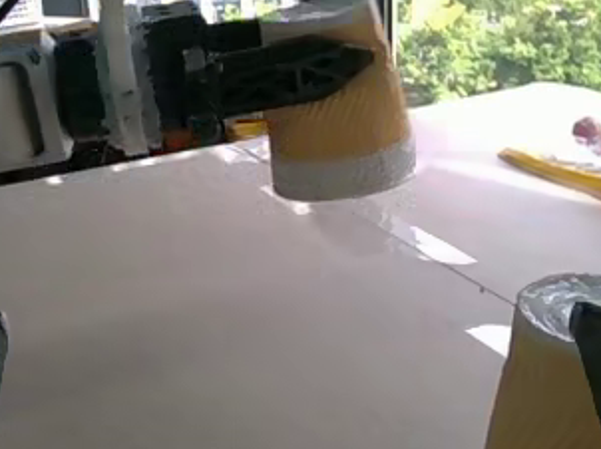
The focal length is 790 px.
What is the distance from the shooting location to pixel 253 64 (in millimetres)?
331

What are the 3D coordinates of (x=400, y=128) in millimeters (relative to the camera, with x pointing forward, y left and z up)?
(367, -44, 43)

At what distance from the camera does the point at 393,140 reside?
366mm

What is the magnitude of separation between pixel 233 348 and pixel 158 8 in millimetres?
172

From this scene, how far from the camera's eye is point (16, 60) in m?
0.323

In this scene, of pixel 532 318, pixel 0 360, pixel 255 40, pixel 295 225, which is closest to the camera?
pixel 0 360

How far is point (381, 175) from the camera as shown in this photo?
37.1 cm

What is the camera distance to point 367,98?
0.350m

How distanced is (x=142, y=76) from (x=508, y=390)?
0.604ft

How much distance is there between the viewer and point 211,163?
72.2 centimetres

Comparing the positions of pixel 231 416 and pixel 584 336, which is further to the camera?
pixel 231 416

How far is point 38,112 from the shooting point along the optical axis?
331 millimetres

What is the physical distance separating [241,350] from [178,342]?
1.38 inches

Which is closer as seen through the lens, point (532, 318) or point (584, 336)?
point (584, 336)

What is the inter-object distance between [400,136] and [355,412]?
126 millimetres

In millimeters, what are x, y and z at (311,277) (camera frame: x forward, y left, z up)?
(493, -6, -33)

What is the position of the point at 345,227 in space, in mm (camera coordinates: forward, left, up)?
(568, -30, -3)

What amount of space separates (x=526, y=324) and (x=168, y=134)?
163 millimetres

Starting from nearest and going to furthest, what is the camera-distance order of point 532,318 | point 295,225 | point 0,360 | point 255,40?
1. point 0,360
2. point 532,318
3. point 255,40
4. point 295,225

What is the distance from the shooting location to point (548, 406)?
255mm

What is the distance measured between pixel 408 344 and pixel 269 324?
0.075m

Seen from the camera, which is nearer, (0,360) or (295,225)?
(0,360)

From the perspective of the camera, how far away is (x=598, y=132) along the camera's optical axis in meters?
0.669
